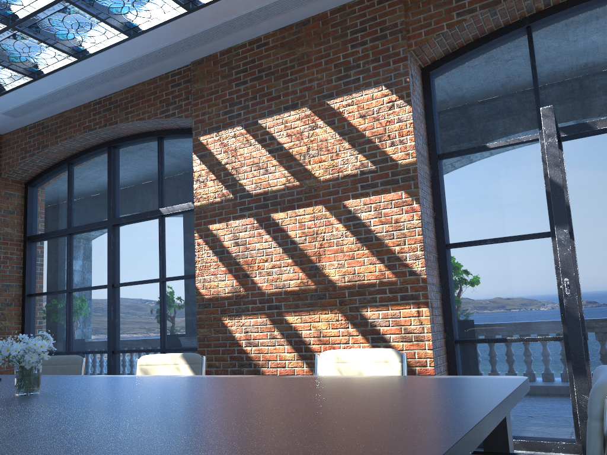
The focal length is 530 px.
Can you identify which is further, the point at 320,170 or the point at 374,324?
the point at 320,170

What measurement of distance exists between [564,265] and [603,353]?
170 inches

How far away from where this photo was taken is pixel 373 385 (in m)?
2.19

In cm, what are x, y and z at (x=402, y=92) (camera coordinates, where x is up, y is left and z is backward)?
(134, -85, -450)

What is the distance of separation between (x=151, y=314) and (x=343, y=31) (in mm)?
3888

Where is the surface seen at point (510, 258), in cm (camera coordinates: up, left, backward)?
(-8, -173, -439)

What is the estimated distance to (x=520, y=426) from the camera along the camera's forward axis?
4.23m

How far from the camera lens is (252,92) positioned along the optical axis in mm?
5321

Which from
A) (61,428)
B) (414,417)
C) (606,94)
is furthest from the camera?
(606,94)

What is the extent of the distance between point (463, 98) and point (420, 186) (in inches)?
39.6

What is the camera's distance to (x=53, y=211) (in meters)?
7.52

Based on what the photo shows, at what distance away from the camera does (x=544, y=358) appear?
419 cm

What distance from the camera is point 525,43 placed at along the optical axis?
4500mm

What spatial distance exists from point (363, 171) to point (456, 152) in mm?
857

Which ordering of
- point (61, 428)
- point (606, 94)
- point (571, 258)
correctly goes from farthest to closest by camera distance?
point (606, 94) → point (571, 258) → point (61, 428)

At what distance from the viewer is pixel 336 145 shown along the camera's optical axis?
188 inches

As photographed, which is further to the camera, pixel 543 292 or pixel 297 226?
pixel 297 226

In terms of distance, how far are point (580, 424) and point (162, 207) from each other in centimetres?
495

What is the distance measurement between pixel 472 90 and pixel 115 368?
519 centimetres

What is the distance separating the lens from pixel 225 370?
514cm

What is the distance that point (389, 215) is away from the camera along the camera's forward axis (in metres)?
4.46

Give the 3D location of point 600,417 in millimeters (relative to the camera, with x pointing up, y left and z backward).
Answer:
(-354, -621, -1097)

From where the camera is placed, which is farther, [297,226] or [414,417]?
[297,226]
